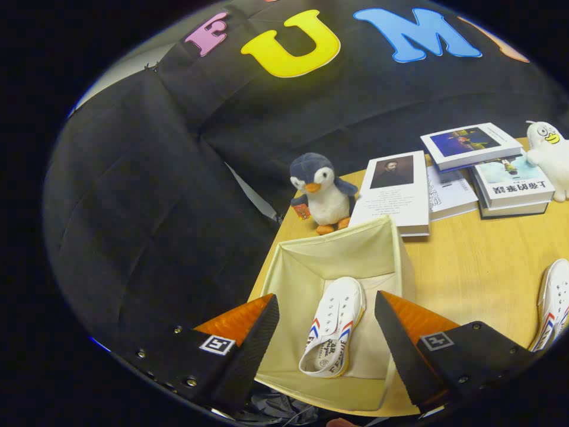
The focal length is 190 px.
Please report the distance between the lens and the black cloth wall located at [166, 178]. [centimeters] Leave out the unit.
70.0
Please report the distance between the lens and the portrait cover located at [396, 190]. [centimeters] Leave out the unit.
36.9
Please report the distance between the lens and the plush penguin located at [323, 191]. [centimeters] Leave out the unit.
42.9
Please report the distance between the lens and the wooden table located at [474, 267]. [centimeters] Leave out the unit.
19.8
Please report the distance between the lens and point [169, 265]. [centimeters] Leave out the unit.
67.0
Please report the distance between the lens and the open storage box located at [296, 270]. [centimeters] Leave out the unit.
31.3
